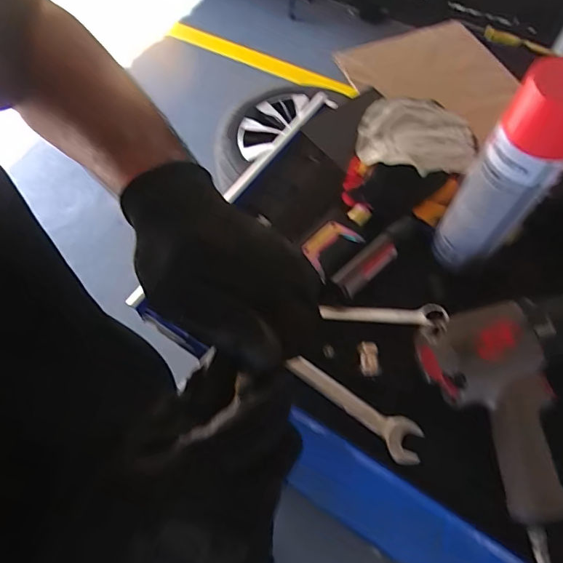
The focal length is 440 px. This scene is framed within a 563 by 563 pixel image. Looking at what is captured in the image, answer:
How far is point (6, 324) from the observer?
1.122 ft

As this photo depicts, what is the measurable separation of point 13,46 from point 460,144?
1.689 ft

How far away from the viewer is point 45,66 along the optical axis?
314mm

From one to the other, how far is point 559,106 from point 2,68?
0.41 meters

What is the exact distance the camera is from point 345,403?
433 mm

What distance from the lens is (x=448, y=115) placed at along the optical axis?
0.62 metres

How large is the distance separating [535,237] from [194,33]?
2413 mm

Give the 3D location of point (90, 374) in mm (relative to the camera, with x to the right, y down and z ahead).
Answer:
(-150, 73, 358)

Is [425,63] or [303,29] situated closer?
[425,63]

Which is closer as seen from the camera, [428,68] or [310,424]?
[310,424]

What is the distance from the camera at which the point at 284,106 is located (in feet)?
5.63

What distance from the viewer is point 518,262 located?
0.55 m

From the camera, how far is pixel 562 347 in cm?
42.6

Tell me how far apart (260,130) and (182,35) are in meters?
1.19

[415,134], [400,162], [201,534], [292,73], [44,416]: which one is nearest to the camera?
[201,534]

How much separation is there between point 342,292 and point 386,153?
0.675 ft

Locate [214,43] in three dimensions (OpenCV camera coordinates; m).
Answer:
(-0.351, -1.271, 2.299)

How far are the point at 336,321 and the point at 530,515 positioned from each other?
0.757ft

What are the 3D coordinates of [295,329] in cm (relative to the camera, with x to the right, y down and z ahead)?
(1.5, 4.9, 46.0)

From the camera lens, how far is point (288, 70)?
7.108ft

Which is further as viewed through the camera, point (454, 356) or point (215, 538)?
point (454, 356)

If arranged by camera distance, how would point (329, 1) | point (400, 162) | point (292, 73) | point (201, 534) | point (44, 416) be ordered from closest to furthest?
1. point (201, 534)
2. point (44, 416)
3. point (400, 162)
4. point (292, 73)
5. point (329, 1)

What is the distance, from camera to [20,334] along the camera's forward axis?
34.6 cm
